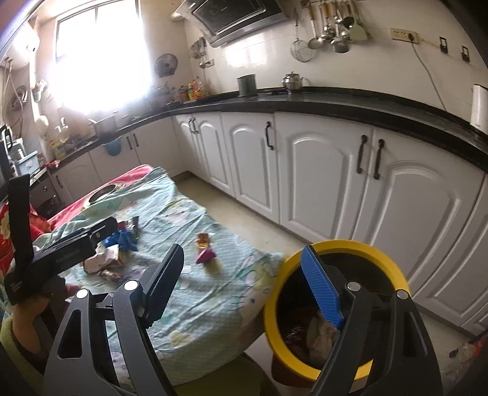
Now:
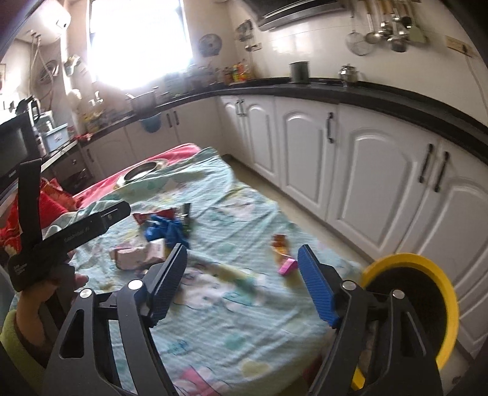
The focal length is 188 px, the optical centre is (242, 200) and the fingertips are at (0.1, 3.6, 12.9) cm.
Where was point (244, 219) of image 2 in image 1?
[179, 225]
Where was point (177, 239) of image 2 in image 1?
[127, 244]
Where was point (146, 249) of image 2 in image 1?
[105, 253]
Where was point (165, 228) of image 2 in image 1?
[118, 236]
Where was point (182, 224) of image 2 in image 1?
[131, 233]
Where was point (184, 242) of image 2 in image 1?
[133, 246]
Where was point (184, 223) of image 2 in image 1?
[133, 232]
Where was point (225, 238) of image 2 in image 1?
[163, 240]
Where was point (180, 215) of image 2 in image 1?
[130, 226]
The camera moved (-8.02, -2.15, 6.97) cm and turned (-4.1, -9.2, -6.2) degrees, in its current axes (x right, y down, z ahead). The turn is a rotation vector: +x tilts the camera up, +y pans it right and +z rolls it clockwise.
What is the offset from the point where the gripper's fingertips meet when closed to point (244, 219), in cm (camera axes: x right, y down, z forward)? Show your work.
Match in image 1: (179, 225)
Lens distortion: too large to triangulate
Depth ~ 33.2 cm
Right of the camera ~ 0.4 cm
Down from the camera ~ 3.5 cm
From the fingertips = (right, down, depth) - fingertips = (0.4, 3.5, 33.2) - (0.1, 3.6, 12.9) = (0.3, -0.1, 20.3) cm
Would closing now pinch that exact spot? no
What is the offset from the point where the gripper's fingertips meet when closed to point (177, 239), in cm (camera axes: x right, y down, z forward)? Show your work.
Match in image 1: (127, 244)
Lens distortion: too large to triangulate
Depth ~ 28.7 cm
Right of the camera ~ -10.6 cm
Down from the camera ~ 6.4 cm
From the fingertips = (right, down, depth) - fingertips = (-10.6, 6.4, 28.7) - (0.1, 3.6, 12.9) = (-10.7, 2.8, 15.8) cm
Would closing now pinch that exact spot? no
